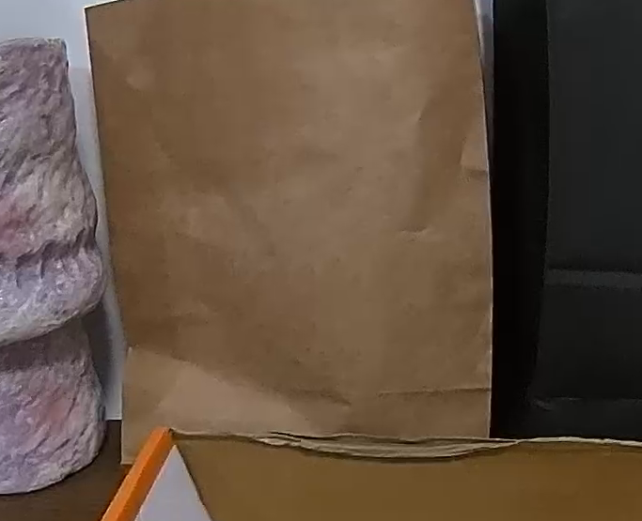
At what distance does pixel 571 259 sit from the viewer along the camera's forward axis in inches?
12.11

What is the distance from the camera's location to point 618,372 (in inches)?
12.60

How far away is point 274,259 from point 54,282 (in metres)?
0.110

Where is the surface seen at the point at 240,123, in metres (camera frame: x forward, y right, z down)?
(0.348, -0.039, -0.070)

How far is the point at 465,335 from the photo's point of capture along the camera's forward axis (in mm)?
356

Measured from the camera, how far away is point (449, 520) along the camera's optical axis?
28.6 centimetres

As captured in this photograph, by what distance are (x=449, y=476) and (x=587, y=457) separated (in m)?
0.060

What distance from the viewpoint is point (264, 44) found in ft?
1.115

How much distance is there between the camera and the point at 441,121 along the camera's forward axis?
0.344 m

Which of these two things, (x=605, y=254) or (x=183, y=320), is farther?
(x=183, y=320)

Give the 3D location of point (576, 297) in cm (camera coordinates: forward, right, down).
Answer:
(31.2, 11.9, 1.3)

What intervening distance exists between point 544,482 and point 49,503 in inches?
9.92

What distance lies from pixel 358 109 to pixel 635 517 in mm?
230

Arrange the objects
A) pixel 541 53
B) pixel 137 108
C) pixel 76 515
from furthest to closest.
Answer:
pixel 137 108 > pixel 76 515 > pixel 541 53

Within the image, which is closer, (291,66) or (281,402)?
(291,66)

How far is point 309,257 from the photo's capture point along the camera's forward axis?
35.1 cm

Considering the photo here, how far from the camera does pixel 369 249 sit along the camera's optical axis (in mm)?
348

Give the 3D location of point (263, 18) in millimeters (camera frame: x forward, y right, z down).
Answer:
(337, -25, -122)

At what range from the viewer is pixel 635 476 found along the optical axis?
0.898 feet

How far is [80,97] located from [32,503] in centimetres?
23.3

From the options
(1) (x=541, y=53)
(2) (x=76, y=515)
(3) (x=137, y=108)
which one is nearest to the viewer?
(1) (x=541, y=53)

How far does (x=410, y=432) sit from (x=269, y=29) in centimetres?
21.6

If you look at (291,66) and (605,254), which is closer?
(605,254)
